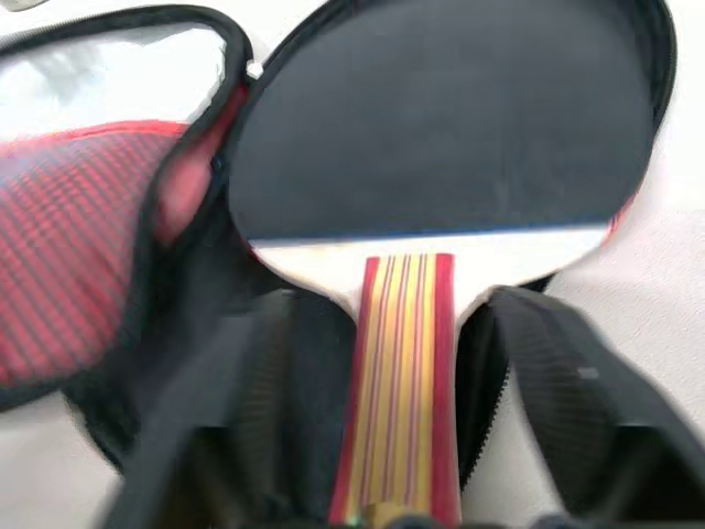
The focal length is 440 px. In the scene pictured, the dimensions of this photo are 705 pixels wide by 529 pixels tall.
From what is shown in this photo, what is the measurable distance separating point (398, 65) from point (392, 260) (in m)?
0.11

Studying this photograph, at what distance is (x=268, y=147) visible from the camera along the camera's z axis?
0.19 m

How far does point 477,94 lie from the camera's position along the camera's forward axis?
17.2 centimetres

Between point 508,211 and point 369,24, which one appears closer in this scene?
point 508,211

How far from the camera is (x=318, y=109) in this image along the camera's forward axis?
0.638 feet

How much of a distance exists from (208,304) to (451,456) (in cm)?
11.1

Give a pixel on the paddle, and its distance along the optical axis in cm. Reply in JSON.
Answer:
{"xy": [440, 142], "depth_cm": 16.6}

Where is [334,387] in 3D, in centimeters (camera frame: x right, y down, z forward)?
(-0.4, 4.0, 14.1)

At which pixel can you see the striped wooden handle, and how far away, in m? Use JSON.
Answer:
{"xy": [401, 386], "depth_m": 0.104}

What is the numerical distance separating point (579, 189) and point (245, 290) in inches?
4.88

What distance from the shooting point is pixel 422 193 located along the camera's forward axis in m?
0.15

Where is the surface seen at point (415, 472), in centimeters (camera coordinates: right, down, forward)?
(1.4, 4.4, 9.2)

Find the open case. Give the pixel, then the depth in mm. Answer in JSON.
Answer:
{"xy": [165, 298], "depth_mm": 174}

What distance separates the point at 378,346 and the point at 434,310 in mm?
18

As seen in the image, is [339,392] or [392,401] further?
[339,392]

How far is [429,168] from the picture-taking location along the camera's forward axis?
16.1 cm

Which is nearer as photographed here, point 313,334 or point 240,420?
point 240,420

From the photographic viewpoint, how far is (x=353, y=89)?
195 millimetres

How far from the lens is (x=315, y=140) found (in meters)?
0.18

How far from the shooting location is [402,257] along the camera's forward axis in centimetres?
13.5
